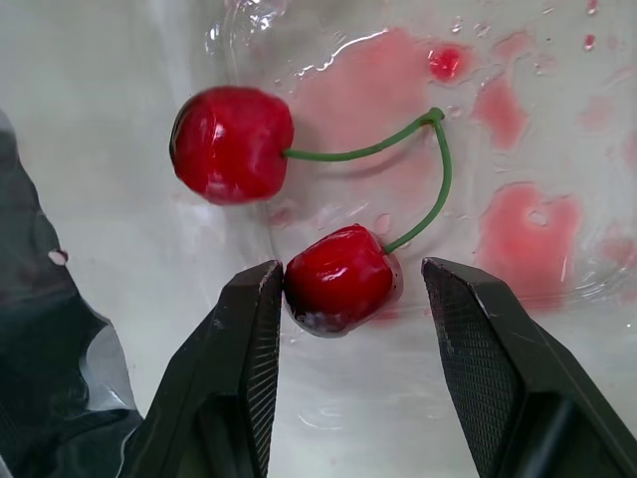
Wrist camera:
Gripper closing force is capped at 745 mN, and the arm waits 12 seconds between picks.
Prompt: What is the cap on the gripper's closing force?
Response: The gripper's closing force is capped at 745 mN.

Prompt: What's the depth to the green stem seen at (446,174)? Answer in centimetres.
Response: 10.3

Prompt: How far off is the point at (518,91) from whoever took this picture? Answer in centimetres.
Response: 9.5

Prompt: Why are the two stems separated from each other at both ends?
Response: They aren't separated at both ends, as the two stems join together at one end.

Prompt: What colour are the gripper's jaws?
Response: Black

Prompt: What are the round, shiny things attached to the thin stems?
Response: A pair of cherries

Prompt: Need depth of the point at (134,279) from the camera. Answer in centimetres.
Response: 13.4

